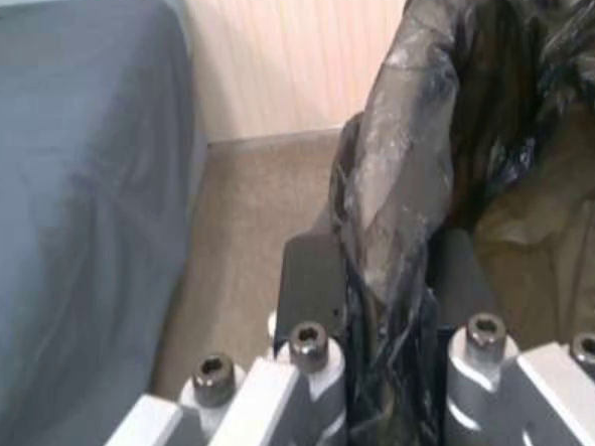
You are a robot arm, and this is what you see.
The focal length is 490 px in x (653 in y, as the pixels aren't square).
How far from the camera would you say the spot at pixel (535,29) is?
About 16.9 centimetres from the camera.
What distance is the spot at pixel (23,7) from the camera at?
78.8 centimetres from the camera.
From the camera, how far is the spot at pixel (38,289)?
Maybe 44.7 centimetres.
